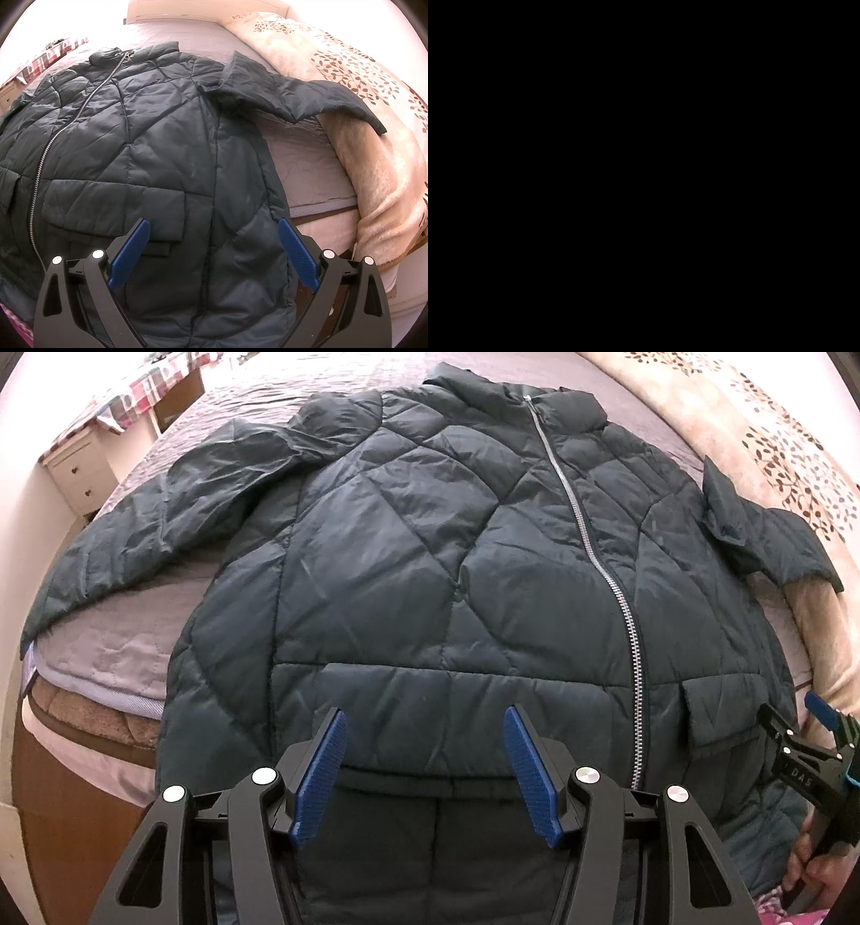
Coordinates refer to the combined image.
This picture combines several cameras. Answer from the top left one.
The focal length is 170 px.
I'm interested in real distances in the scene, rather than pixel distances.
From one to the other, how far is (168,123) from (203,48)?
1.665ft

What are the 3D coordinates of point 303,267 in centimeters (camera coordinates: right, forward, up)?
(4.8, 6.8, -4.9)

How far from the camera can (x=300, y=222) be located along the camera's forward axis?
7.18 inches

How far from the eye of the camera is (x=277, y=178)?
16.8cm

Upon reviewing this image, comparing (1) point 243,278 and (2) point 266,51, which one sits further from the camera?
(2) point 266,51

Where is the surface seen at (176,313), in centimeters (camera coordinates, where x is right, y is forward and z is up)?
(-3.0, 9.8, -11.3)

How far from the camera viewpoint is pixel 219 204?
14.1 centimetres

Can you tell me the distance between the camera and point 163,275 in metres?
0.11

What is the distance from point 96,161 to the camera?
127mm

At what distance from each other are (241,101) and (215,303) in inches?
8.39

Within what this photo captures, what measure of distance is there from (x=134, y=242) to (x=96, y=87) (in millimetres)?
302

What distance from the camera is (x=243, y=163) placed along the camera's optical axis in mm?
168

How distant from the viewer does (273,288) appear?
0.11 m

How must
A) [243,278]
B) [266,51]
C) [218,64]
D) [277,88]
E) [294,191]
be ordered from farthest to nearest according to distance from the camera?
[266,51], [218,64], [277,88], [294,191], [243,278]

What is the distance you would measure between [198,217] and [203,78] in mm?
248

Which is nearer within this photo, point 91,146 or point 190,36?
point 91,146

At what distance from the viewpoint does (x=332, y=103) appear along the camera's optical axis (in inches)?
7.38
